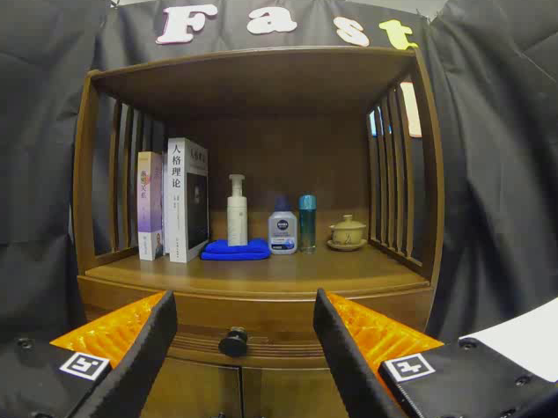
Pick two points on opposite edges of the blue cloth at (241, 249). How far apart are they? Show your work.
True size: about 12.9 cm
Opposite edges: (204, 249), (269, 249)
Apparent size = 269 - 204 = 65 px
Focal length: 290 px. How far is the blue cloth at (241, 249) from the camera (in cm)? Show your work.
Distance = focal length * true size / apparent size = 290 * 12.9 / 65 = 57.6 cm
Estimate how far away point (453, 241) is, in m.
1.05
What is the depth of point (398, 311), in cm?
32.4
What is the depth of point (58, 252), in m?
0.78
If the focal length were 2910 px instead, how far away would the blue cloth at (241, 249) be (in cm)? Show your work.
Distance = focal length * true size / apparent size = 2910 * 12.9 / 65 = 577.5 cm
